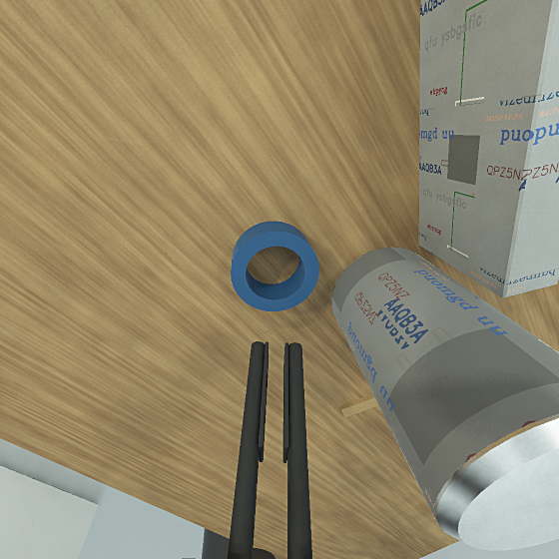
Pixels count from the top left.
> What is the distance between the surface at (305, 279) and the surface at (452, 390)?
3.4 inches
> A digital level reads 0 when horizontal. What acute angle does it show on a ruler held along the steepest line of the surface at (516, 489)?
0°
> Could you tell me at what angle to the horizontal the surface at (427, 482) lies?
90°
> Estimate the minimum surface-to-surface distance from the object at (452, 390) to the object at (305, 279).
0.7 inches
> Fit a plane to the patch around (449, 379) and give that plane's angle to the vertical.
0°
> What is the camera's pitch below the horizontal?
62°
